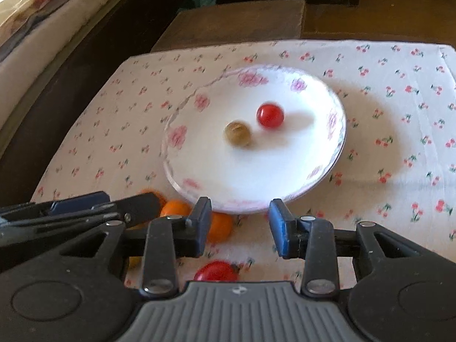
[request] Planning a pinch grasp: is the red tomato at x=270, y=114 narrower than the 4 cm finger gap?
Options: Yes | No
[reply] Yes
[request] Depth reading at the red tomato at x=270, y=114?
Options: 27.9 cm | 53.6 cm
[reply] 27.9 cm
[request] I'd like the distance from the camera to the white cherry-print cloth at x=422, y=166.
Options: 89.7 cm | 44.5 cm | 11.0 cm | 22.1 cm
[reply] 22.1 cm
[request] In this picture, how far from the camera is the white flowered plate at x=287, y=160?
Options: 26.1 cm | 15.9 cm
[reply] 26.1 cm
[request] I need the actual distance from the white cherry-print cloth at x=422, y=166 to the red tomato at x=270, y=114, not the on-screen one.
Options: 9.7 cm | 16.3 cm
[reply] 16.3 cm
